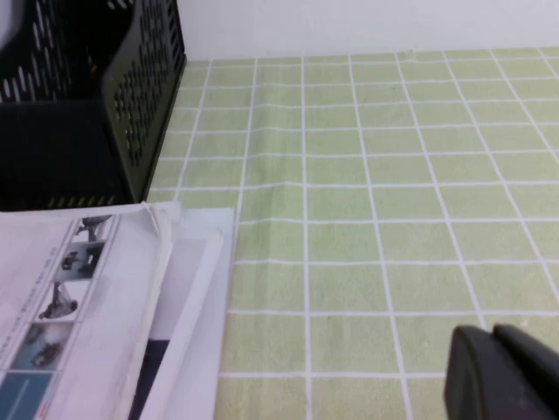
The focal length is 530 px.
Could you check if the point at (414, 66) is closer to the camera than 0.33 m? no
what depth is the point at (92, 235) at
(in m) about 0.289 m
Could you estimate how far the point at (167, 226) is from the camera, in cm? about 29.5 cm
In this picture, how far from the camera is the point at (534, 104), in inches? about 18.8 in
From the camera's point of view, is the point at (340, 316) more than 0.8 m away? no
